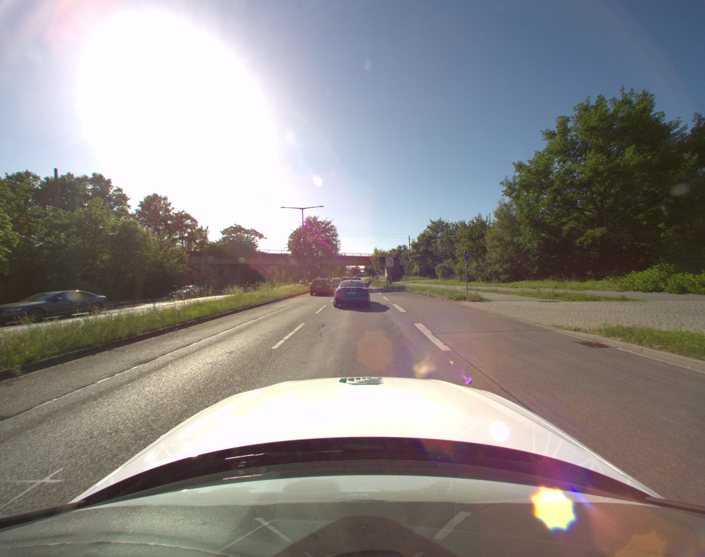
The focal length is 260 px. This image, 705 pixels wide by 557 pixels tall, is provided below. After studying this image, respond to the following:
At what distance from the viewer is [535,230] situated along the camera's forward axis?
64.8ft

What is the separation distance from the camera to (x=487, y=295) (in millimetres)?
16256

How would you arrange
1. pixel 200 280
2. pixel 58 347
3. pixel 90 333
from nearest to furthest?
pixel 58 347 → pixel 90 333 → pixel 200 280

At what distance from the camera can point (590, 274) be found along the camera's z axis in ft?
58.4

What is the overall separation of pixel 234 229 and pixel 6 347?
6957 cm

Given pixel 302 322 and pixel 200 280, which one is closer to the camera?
pixel 302 322

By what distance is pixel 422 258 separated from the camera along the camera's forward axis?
187 feet

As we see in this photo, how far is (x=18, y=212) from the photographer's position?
23.7 metres

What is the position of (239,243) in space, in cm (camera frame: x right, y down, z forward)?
(-2664, -752, 5966)

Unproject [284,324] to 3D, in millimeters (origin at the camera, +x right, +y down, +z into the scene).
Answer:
(-2500, 1598, 9092)

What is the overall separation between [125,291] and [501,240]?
38.3 m

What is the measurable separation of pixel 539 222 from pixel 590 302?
9157 millimetres

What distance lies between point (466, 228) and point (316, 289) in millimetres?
19128

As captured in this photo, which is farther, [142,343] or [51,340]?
[142,343]

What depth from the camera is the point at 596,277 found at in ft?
58.3

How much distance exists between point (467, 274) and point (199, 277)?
37.8 m

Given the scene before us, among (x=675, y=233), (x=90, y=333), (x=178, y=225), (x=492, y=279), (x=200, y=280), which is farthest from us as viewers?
(x=178, y=225)

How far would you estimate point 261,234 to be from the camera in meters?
71.0

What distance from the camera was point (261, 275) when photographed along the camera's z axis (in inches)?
2704

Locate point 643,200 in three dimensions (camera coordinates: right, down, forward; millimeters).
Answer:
(15895, -4178, 14678)

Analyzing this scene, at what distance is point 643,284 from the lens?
12491 mm

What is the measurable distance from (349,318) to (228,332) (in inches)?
165

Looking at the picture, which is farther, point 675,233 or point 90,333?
point 675,233
